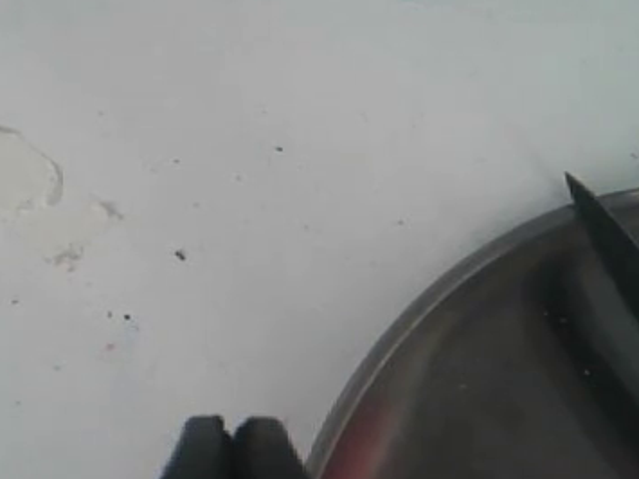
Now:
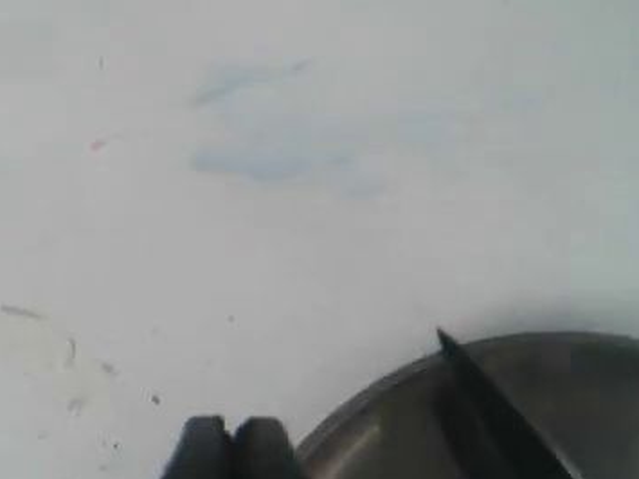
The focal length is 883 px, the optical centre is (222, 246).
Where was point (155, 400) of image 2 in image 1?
[180, 256]
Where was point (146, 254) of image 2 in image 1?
[157, 53]
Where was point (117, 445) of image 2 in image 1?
[127, 318]
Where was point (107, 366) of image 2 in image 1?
[107, 207]
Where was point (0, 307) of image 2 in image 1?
out of view
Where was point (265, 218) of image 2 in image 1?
[317, 13]
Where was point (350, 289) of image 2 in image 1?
[430, 115]
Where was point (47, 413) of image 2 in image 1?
[25, 270]
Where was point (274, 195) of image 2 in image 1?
out of view
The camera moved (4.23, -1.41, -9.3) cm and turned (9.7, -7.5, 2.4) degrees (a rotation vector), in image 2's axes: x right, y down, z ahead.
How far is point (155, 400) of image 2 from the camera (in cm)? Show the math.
Match in image 1: (180, 256)
Lens distortion: small
With the camera's turn undone = (180, 256) rotated by (-9.7, 7.5, -2.4) degrees = (300, 407)
Shift in x = 300 - 155 = 145 px
Pixels from centre = 300 - 222 = 78 px
Depth = (focal length * move right - pixels from centre * move ahead) / shift = (883 * 4.23 - 78 * (-9.3)) / 145 = (3735.09 - (-725.4)) / 145 = 4460.49 / 145 = 30.8 cm
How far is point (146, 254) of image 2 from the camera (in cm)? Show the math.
Match in image 1: (157, 53)
Lens distortion: small
With the camera's turn undone = (157, 53) rotated by (-9.7, 7.5, -2.4) degrees = (268, 206)
Shift in x = 268 - 146 = 122 px
Pixels from centre = 268 - 222 = 46 px
Depth = (focal length * move right - pixels from centre * move ahead) / shift = (883 * 4.23 - 46 * (-9.3)) / 122 = (3735.09 - (-427.8)) / 122 = 4162.89 / 122 = 34.1 cm
